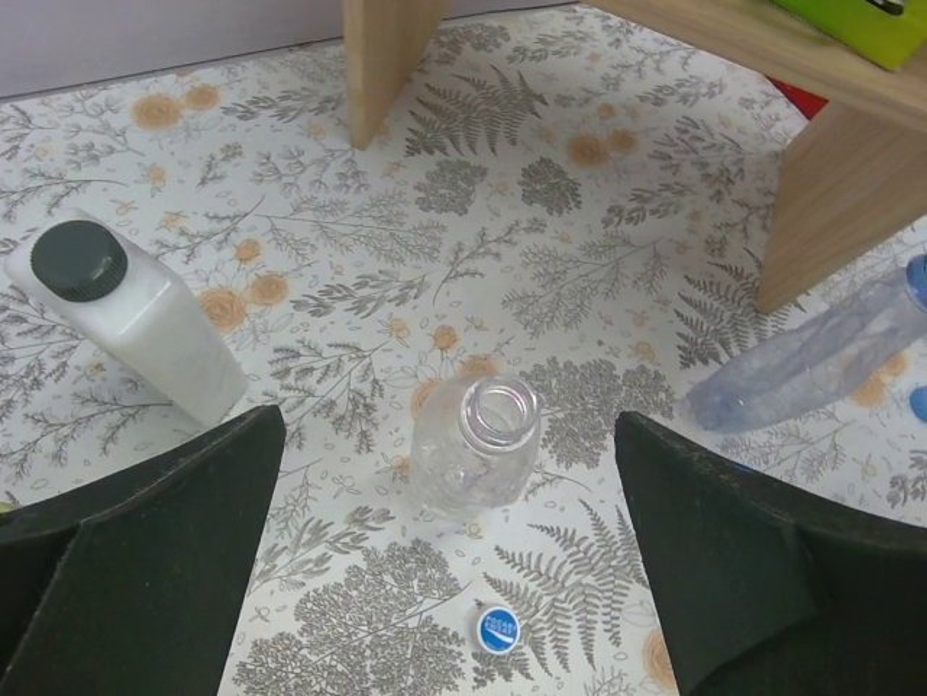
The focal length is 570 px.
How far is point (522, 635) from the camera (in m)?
0.379
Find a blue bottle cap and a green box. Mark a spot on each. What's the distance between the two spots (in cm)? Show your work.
Blue bottle cap: pixel (497, 630), depth ≈ 36.5 cm
Green box: pixel (887, 36), depth ≈ 29.2 cm
Difference in the image plane ≈ 39.5 cm
Depth difference = 36.5 − 29.2 = 7.3 cm
Total distance = √(difference in the image plane² + depth difference²) = √(39.5² + 7.3²) = 40.2 cm
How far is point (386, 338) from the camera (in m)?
0.442
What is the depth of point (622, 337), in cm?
46.9
